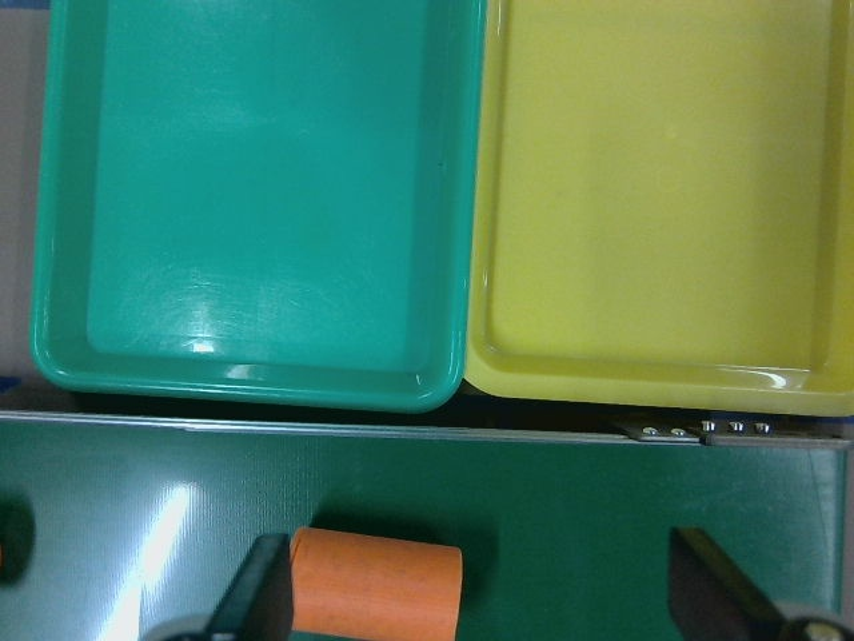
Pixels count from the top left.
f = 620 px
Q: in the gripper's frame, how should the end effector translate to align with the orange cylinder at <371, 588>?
Left: 39 mm / down: 77 mm

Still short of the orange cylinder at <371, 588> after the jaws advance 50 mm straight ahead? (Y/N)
Y

